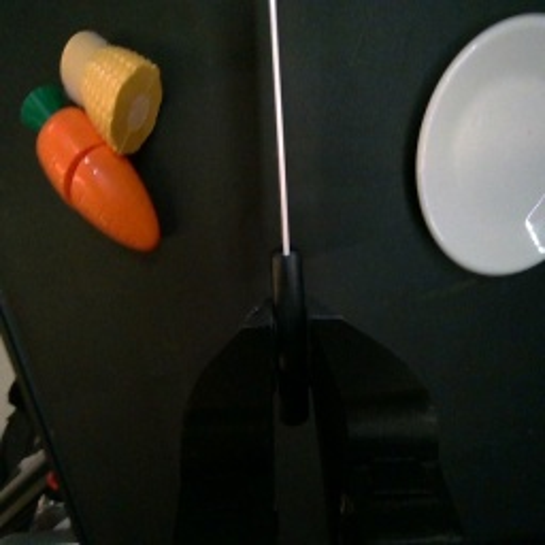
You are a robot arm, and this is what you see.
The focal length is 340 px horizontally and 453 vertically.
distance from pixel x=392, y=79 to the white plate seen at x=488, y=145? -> 0.056 m
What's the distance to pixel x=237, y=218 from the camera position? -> 0.188 m
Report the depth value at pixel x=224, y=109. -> 0.178 m
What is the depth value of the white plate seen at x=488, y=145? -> 0.171 m
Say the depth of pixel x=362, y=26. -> 0.169 m
